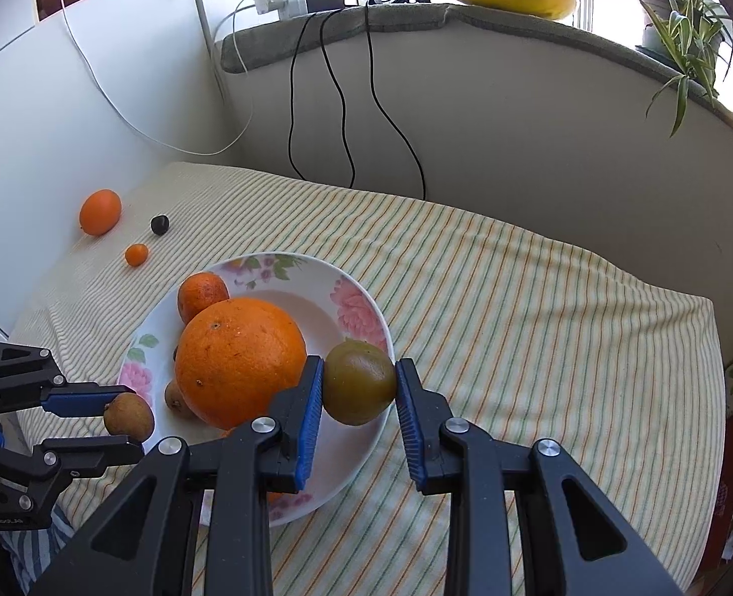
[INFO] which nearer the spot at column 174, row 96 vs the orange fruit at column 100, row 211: the orange fruit at column 100, row 211
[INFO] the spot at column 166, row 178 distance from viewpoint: 404mm
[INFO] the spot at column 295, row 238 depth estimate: 266mm
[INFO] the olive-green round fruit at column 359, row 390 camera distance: 113mm
